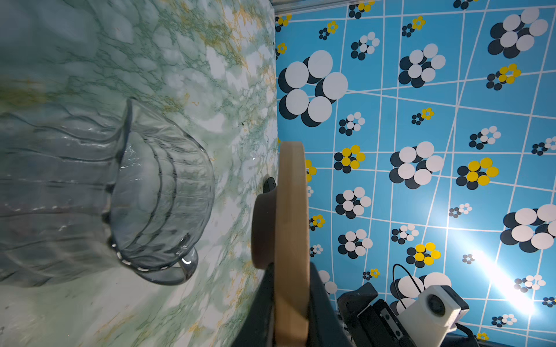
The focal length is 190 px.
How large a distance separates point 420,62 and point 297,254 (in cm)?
67.8

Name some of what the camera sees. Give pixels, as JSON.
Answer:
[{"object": "glass jug", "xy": [156, 204]}, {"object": "wooden ring", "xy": [290, 210]}]

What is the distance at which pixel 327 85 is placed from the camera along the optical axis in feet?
2.038

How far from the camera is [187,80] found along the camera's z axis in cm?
24.9

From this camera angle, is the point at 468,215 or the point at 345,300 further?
the point at 468,215

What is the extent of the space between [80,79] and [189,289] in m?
0.246

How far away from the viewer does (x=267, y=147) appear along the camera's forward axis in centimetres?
54.0

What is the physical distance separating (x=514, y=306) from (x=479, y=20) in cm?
79.1

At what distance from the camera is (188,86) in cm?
24.9

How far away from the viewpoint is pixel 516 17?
49.3cm

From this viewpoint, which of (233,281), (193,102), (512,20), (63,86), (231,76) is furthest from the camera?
(512,20)

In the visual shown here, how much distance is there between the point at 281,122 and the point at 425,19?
19.17 inches

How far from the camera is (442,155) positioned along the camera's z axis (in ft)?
1.891

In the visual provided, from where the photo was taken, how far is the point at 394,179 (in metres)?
0.619

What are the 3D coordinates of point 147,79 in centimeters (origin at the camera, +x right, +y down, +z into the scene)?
(-14.5, -7.7, 19.6)

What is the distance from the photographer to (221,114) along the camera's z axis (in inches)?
12.71

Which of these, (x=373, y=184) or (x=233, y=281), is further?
(x=373, y=184)

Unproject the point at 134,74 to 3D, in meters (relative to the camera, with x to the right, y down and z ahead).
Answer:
(-0.148, -0.077, 0.184)
